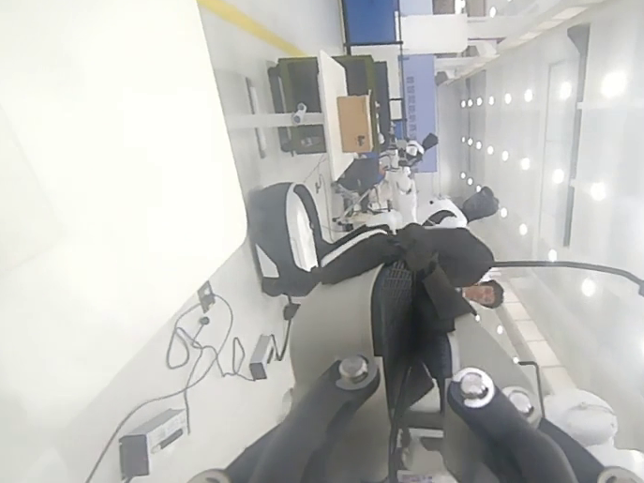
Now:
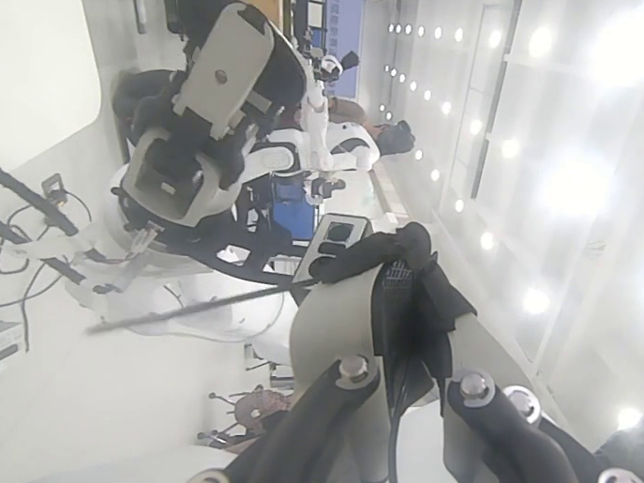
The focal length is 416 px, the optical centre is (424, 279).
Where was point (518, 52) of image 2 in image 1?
[592, 98]
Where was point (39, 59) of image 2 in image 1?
[208, 207]
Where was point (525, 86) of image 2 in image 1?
[605, 128]
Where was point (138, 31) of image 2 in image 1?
[260, 156]
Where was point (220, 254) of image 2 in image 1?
hidden
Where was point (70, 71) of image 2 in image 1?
[226, 210]
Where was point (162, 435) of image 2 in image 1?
out of view
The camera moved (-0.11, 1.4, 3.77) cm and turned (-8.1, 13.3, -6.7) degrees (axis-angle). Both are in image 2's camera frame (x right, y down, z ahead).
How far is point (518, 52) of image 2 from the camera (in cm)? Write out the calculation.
Same point in image 1: (592, 98)
Lens distortion: small
Corrected for the turn = (592, 98) rotated by (8.1, -13.3, 6.7) degrees = (518, 55)
Shift in y = 55 - 52 = 3 px, too small to triangulate
Depth ≈ 573.0 cm
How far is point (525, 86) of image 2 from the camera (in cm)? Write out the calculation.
Same point in image 1: (605, 128)
Lens distortion: small
Corrected for the turn = (605, 128) rotated by (8.1, -13.3, 6.7) degrees = (525, 89)
Shift in y = 89 - 86 = 3 px, too small to triangulate
Depth ≈ 565.5 cm
